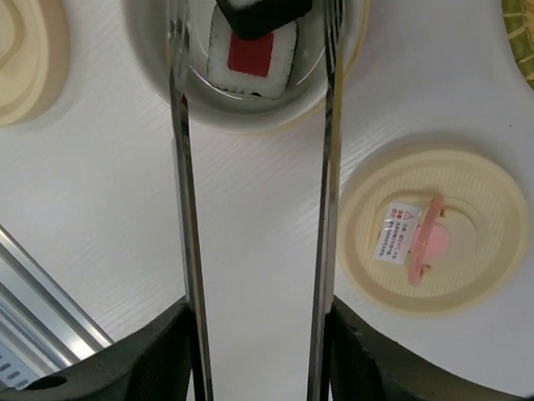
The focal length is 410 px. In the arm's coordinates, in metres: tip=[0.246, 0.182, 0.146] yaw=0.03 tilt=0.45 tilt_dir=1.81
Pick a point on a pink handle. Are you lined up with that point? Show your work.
Pink handle: pixel (417, 268)
Spot straight below the gripper: (282, 187)
Offset right in the picture ~ 0.088 m
Offset up in the picture ~ -0.042 m
Picture right, in the arm's axes = (cos(yaw), sin(yaw)) = (cos(0.03), sin(0.03)) = (1.000, 0.030)
Picture up, in the arm's axes = (-sin(yaw), cos(yaw)) = (-0.030, 1.000)
Move = offset right * picture right + offset up * picture up = 0.088 * (1.000, 0.030) + (-0.042) * (-0.030, 1.000) = (0.089, -0.039) m
New position = tip + move = (0.246, 0.182) + (0.089, -0.039) = (0.335, 0.143) m
Length of the move = sqrt(0.089**2 + (-0.039)**2) = 0.097 m
Lined up (within 0.02 m)? 0.097 >= 0.02, so no
